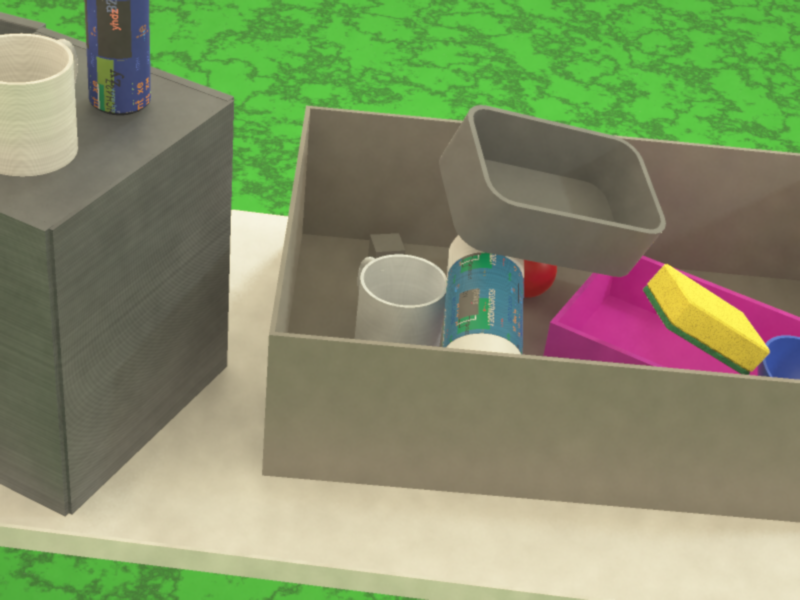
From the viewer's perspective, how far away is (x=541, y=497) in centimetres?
132.1

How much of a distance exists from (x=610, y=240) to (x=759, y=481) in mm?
271

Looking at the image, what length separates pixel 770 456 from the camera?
128.1cm

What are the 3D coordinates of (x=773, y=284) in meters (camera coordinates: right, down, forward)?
(0.436, -0.018, 1.635)

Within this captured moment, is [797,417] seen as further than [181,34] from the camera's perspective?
No

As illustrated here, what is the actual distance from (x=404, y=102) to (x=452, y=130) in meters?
1.70

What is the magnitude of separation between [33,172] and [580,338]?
0.58 meters

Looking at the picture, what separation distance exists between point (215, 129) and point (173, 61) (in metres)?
2.11

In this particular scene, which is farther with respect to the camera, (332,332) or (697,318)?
(332,332)

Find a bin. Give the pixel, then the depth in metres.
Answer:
[553, 182], 1.479 metres

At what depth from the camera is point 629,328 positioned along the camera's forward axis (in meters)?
1.54

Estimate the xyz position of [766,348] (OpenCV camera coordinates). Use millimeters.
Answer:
(346, 46, 1321)

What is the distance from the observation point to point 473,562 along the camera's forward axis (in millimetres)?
1252

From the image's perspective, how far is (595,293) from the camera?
1.52 meters

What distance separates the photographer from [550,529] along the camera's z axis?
1293 mm

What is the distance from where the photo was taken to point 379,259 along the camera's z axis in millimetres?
1428

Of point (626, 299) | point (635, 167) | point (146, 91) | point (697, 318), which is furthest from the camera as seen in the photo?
point (626, 299)

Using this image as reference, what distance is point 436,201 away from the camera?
159.4 centimetres
